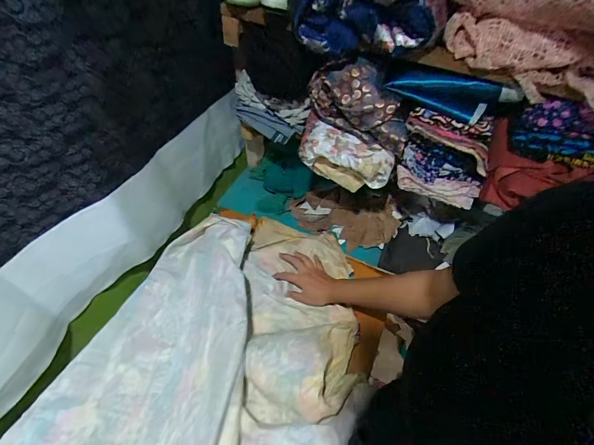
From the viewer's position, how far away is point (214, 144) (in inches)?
37.51

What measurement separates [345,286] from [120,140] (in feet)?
1.708

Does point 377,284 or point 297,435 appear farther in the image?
point 377,284

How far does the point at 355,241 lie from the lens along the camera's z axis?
893 mm

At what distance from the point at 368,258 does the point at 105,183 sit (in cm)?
65.9

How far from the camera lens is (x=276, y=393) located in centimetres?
48.9

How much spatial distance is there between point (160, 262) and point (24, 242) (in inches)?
9.59

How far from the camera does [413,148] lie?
66.1 cm

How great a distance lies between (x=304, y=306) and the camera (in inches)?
25.00

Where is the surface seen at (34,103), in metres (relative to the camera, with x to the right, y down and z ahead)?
(-0.394, -0.178, 0.468)

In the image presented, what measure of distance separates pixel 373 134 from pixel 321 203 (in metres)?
0.339

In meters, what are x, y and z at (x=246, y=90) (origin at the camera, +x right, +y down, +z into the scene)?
(-0.126, -0.331, 0.782)

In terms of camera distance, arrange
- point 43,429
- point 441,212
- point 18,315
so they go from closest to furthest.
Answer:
point 43,429
point 18,315
point 441,212

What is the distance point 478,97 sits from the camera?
1.915 feet

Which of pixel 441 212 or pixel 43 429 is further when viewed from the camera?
pixel 441 212

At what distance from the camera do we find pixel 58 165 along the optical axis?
1.766ft

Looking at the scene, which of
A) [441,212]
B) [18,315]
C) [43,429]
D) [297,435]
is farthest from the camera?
[441,212]

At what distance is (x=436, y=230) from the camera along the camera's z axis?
2.904 ft

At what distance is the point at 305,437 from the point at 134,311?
40.8 cm

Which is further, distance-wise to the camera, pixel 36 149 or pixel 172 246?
pixel 172 246

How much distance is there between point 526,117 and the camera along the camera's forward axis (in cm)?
55.6

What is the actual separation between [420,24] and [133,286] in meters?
0.809

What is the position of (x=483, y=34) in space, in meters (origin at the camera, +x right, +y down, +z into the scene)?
(0.300, -0.302, 0.502)
